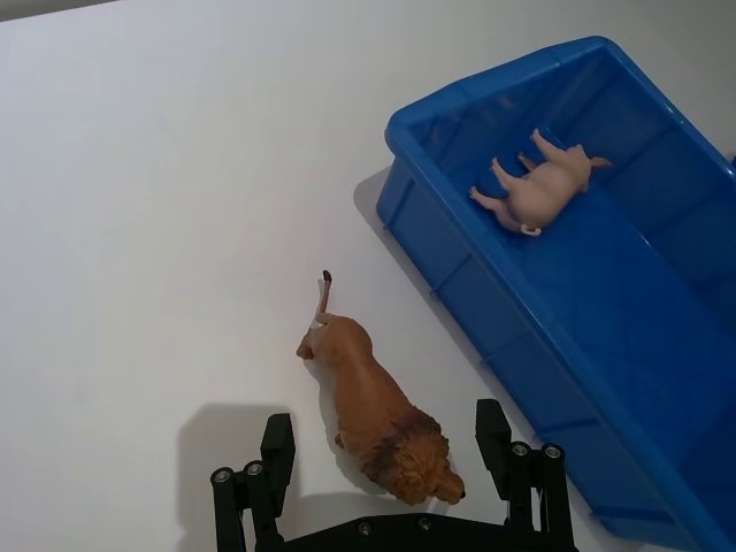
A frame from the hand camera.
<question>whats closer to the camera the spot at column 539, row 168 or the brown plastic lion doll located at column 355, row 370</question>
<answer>the brown plastic lion doll located at column 355, row 370</answer>
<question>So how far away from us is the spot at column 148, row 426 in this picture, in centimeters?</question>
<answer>19.8 cm</answer>
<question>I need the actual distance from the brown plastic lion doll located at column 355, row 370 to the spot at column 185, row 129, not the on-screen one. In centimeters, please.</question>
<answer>17.7 cm</answer>
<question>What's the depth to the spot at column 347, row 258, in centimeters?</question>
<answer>25.7 cm</answer>
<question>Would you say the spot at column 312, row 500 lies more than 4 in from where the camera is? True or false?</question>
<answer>true</answer>
